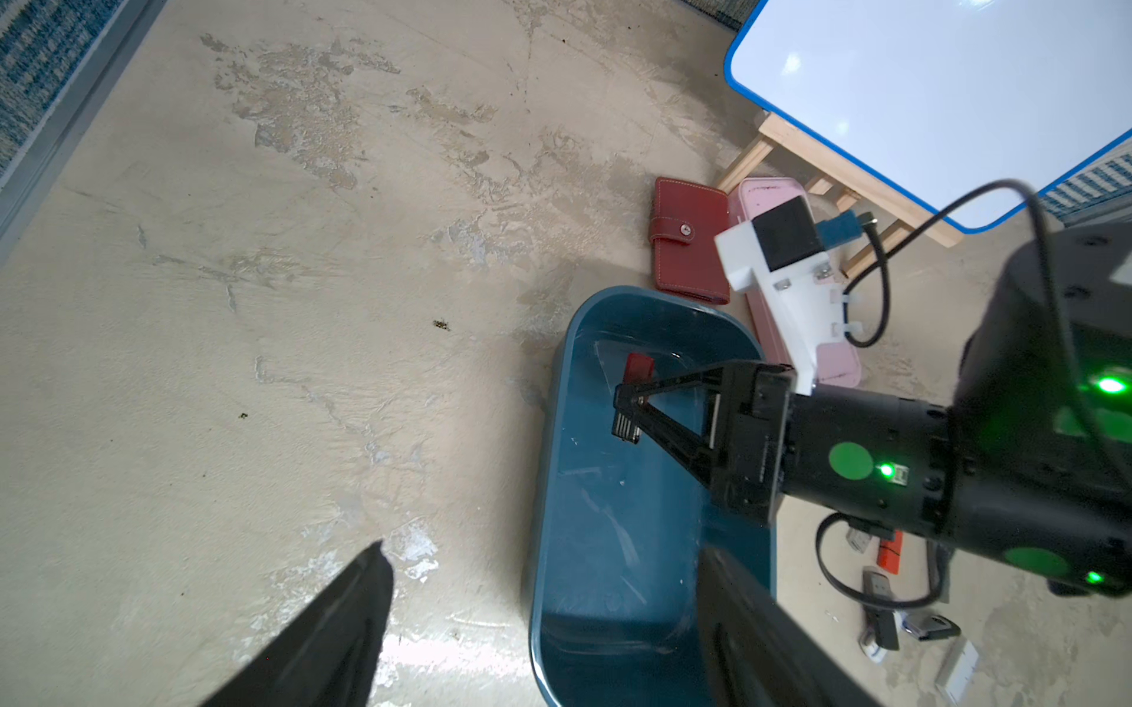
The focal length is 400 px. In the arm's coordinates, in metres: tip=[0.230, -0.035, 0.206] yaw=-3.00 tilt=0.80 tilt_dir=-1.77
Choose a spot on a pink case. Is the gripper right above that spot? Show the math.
Pink case: pixel (760, 192)
Where the gripper would land: (461, 499)
Error right in the picture ~ 0.262 m
Error up in the picture ~ 0.257 m
Picture right, in the arm's axes = (cos(yaw), sin(yaw)) = (cos(-3.00), sin(-3.00)) = (-0.990, -0.141)
Picture up, in the arm's axes = (-sin(yaw), cos(yaw)) = (0.141, -0.990)
Move = error right * picture right + error up * picture up = 0.262 * (-0.990, -0.141) + 0.257 * (0.141, -0.990) = (-0.223, -0.291) m
Target = tip + move = (0.230, -0.035) + (-0.223, -0.291) = (0.007, -0.326) m
Length of the move = sqrt((-0.223)**2 + (-0.291)**2) = 0.367 m
Lined up (within 0.02 m)? 0.367 >= 0.02, so no
